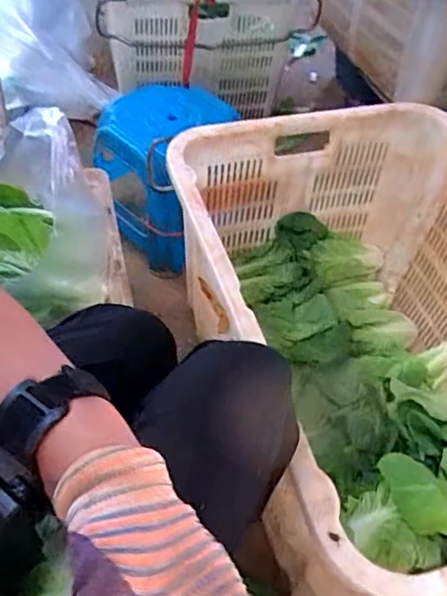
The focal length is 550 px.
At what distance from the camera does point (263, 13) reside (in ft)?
4.152

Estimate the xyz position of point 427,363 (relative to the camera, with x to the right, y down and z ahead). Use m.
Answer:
(0.330, 0.106, 0.907)

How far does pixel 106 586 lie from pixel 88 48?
1.490m

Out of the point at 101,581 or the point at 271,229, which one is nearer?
the point at 101,581

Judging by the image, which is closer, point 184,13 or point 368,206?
point 368,206

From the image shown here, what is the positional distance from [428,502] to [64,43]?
1328mm

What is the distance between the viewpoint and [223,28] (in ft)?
4.055

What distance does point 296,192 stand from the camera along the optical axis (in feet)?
3.253

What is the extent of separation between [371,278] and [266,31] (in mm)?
677

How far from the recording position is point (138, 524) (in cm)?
23.3

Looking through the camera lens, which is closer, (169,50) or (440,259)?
(440,259)

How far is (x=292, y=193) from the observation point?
0.989 metres

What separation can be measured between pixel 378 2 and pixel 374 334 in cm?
77.0

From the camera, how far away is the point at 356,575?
0.455 metres

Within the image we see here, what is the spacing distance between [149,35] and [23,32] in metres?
0.371

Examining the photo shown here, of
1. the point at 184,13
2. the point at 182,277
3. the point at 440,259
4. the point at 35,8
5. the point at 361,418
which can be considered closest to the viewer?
the point at 361,418

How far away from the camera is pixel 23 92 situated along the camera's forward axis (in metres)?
1.280

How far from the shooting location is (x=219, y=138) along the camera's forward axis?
869mm

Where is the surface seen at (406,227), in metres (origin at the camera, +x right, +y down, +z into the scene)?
(0.334, -0.128, 1.028)

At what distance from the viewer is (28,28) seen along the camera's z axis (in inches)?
54.20

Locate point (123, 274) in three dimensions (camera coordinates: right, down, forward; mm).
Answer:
(-146, -34, 799)

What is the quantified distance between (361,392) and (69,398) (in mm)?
680

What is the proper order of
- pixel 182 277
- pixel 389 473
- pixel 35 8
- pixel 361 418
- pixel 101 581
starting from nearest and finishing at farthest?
pixel 101 581
pixel 389 473
pixel 361 418
pixel 182 277
pixel 35 8
